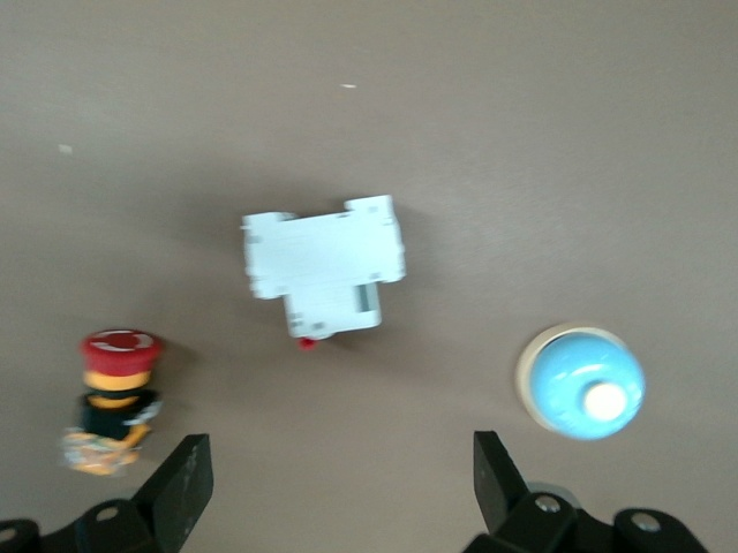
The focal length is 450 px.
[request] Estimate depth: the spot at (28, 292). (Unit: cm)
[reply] 26.7 cm
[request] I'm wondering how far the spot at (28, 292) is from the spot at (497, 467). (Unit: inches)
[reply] 11.2 in
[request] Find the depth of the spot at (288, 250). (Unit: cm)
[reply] 22.6 cm
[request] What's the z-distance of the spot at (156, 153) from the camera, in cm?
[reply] 25.6 cm
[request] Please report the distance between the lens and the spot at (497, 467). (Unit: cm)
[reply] 12.3 cm
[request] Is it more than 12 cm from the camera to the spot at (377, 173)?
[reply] yes
